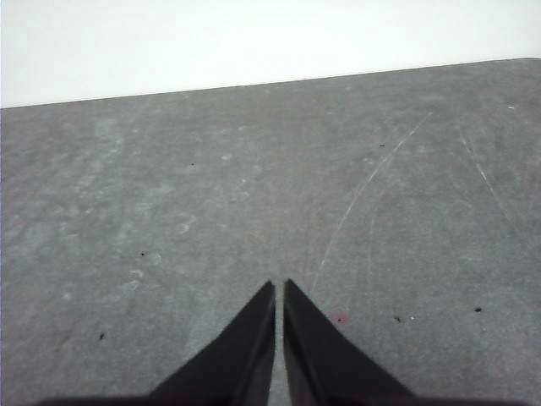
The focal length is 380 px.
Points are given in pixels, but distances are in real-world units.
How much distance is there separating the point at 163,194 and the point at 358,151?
8.88 inches

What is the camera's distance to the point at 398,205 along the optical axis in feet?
1.157

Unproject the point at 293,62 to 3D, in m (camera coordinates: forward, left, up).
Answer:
(0.675, -0.029, 0.247)

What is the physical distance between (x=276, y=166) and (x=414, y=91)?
30.1 cm

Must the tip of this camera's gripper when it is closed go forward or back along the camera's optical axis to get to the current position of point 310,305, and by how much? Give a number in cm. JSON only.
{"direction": "back", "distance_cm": 2.1}

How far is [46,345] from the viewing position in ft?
0.822

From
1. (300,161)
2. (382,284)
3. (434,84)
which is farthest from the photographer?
(434,84)

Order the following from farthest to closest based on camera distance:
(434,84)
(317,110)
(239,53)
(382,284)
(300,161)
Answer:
(239,53) > (434,84) > (317,110) > (300,161) > (382,284)

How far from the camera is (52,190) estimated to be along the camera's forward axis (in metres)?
0.427

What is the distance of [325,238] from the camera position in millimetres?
321

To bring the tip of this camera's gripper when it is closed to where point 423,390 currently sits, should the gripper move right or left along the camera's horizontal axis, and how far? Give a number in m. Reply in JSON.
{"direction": "right", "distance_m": 0.078}

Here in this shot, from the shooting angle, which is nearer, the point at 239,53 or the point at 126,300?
the point at 126,300

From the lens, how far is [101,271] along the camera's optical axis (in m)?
0.307

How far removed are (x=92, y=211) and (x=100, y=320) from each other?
0.152 metres

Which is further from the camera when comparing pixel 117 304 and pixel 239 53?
pixel 239 53

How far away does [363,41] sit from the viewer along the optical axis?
66.4 cm

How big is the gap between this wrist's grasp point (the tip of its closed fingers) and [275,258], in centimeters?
18.3

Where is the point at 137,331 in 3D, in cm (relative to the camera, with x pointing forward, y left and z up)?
(25.5, 9.3, -8.7)

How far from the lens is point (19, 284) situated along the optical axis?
301 mm

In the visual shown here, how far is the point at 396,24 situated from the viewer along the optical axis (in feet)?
2.134

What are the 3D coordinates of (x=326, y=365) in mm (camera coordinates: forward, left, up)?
(75, -10, -32)

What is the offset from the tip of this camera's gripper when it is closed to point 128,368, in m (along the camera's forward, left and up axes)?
(0.110, 0.092, -0.072)

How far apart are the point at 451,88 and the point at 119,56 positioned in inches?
21.58

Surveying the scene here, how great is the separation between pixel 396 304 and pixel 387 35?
54.8 cm

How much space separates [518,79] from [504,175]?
32.7cm

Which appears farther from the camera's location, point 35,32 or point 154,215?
point 35,32

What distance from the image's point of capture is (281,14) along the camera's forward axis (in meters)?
0.632
